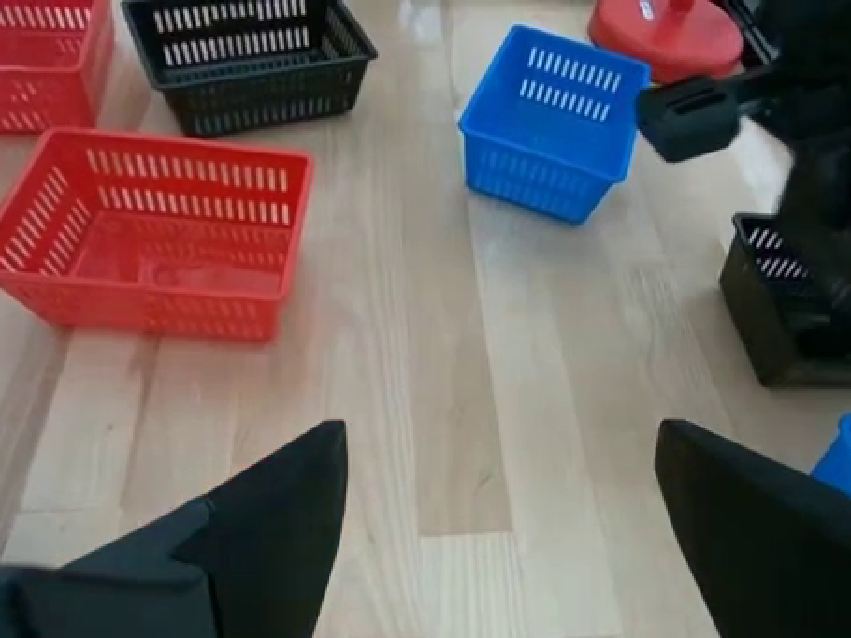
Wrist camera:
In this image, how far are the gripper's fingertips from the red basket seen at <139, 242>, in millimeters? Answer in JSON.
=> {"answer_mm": 340}
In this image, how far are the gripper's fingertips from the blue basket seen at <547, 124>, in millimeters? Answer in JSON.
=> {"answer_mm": 445}
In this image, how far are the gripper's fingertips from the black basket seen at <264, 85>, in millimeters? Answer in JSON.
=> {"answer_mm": 386}
